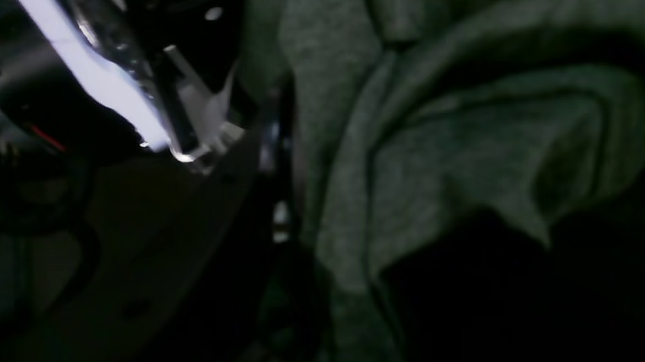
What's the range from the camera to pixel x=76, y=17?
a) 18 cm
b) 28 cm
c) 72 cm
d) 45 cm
a) 18 cm
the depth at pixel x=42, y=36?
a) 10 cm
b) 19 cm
b) 19 cm
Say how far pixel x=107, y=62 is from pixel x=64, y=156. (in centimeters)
6 cm.
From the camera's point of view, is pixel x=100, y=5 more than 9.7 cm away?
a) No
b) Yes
b) Yes
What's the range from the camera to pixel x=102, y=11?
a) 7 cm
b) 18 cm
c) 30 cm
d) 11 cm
b) 18 cm
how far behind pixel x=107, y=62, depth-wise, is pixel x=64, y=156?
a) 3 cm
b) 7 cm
a) 3 cm
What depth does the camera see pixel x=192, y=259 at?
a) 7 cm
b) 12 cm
a) 7 cm
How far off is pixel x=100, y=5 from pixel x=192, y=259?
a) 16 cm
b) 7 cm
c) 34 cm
a) 16 cm
